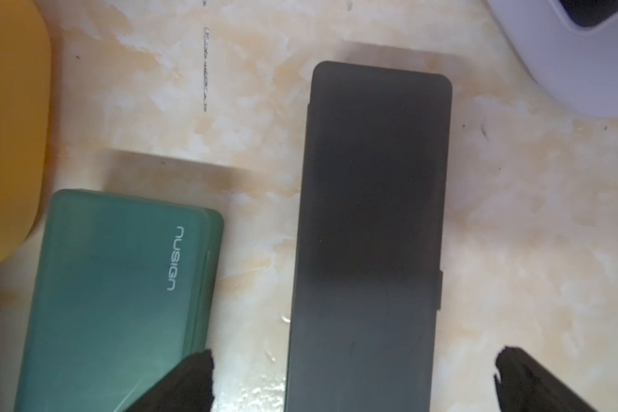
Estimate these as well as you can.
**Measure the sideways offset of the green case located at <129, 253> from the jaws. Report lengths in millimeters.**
The left/right displacement of the green case located at <129, 253> relative to the tool tip is 102 millimeters to the left.

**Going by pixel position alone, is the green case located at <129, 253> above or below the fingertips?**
The green case located at <129, 253> appears above the fingertips in the shot.

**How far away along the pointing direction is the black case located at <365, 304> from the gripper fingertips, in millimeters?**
The axial distance from the jaws to the black case located at <365, 304> is 47 millimeters.

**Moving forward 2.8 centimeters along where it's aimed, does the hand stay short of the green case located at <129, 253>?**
Yes.

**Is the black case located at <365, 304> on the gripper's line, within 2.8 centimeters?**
Yes.

